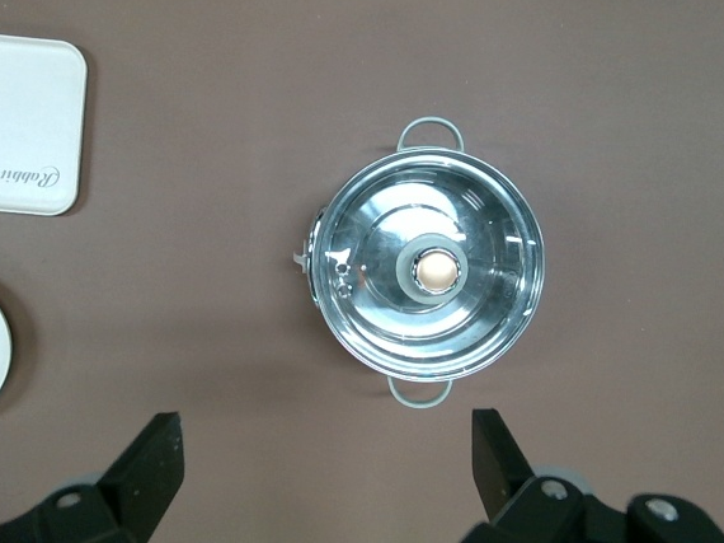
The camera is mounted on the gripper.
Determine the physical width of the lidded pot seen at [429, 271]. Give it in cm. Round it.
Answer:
24 centimetres
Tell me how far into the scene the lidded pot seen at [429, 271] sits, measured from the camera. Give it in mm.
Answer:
457 millimetres
